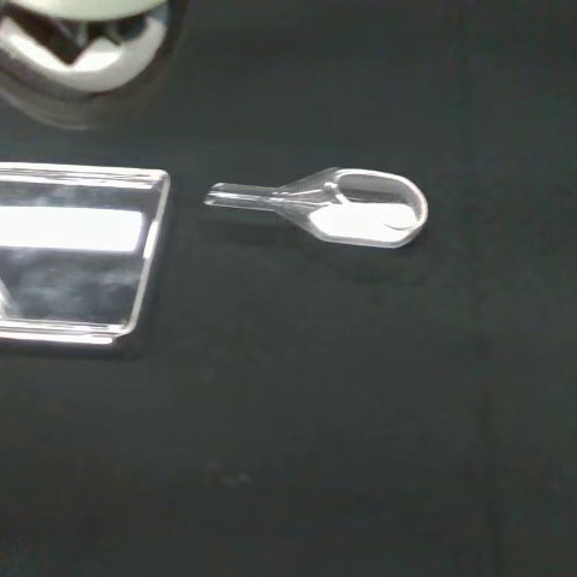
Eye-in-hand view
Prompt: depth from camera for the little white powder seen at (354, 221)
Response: Around 36.6 cm.

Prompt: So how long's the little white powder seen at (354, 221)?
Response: Around 5.1 cm.

